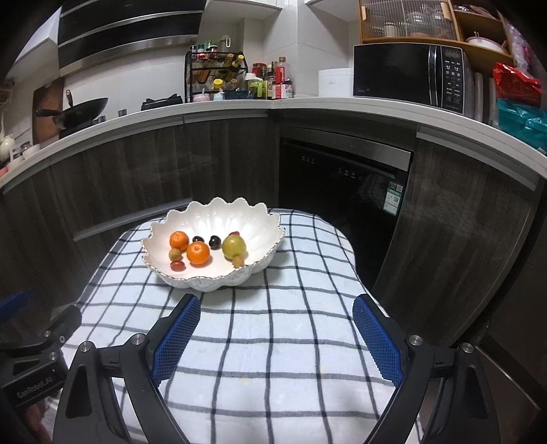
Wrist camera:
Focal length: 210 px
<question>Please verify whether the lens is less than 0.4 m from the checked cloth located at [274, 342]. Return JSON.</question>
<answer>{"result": true}</answer>
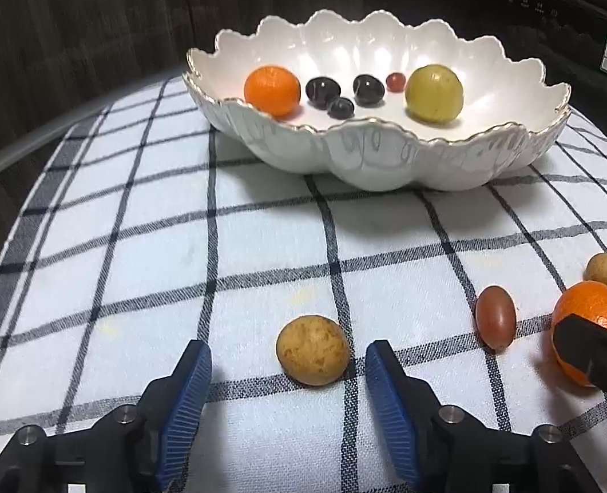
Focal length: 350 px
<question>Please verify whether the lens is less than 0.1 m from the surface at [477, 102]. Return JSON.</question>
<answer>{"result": false}</answer>
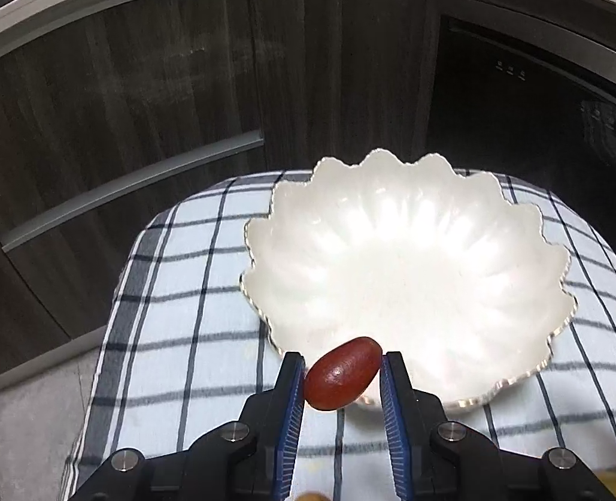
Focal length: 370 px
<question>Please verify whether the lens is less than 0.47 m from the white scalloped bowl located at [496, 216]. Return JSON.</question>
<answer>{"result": true}</answer>
